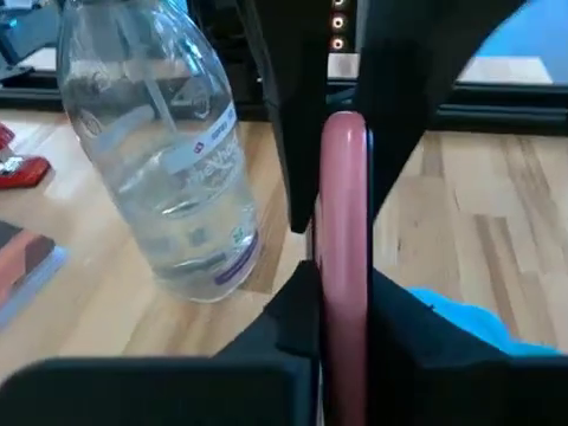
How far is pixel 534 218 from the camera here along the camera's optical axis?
29.6 cm

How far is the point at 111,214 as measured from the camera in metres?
0.349

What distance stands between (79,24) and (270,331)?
0.159 meters

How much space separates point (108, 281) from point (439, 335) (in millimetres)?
285

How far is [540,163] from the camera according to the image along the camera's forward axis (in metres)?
0.339

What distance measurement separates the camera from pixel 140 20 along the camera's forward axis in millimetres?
164

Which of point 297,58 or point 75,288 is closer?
point 297,58

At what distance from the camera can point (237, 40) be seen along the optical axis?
373mm

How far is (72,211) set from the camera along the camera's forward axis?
35.8 centimetres

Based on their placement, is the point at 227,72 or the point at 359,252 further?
the point at 227,72

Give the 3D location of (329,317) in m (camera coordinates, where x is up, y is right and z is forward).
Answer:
(-0.022, 0.010, 0.080)

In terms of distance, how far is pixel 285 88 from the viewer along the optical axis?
10.7 centimetres

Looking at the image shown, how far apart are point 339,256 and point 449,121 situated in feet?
1.148

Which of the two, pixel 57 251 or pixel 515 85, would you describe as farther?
pixel 515 85

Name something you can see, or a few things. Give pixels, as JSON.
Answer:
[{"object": "clear water bottle", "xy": [165, 154]}]

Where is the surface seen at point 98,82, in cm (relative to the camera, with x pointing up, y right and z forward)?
(5.7, -8.1, 17.1)

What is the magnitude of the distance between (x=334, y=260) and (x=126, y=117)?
0.461ft

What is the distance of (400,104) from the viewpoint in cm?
10.9
